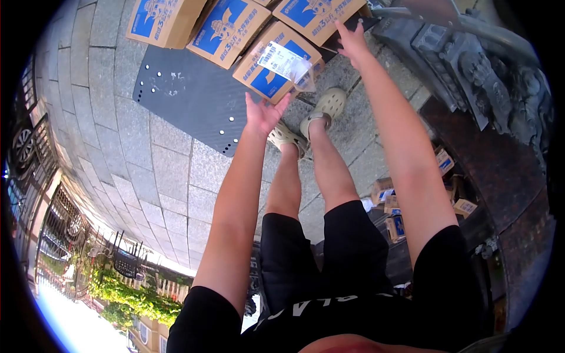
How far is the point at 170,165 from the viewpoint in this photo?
111.0cm

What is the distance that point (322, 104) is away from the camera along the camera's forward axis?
743 mm

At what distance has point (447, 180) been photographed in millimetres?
891

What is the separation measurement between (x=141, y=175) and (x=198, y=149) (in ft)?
2.40

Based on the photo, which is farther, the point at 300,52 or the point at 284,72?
the point at 284,72

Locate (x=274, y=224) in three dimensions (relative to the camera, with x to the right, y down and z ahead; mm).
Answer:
(-32, 159, 547)

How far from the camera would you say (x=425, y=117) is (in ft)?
2.40

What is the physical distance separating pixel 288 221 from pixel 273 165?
600mm

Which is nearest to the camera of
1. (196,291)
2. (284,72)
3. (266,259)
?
(196,291)

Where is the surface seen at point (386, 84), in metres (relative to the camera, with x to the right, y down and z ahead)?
(0.180, -0.156, 0.254)

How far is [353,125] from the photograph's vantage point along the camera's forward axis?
0.88 meters

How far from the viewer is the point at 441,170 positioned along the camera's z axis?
2.835 ft

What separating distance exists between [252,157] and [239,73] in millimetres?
246

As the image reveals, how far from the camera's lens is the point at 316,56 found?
0.40 metres

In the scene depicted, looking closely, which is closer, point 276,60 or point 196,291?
point 196,291

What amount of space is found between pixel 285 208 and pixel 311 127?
388 millimetres

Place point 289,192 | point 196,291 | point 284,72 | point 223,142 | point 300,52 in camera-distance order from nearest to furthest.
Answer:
point 196,291, point 300,52, point 284,72, point 289,192, point 223,142

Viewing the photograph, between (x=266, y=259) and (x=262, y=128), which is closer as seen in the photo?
(x=262, y=128)

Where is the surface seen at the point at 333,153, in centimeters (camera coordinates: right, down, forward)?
(18.3, -7.4, 65.9)

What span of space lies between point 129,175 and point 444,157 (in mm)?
2420

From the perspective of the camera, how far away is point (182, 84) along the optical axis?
526 mm

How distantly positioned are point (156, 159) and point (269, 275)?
44.32 inches

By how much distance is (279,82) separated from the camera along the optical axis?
460 mm
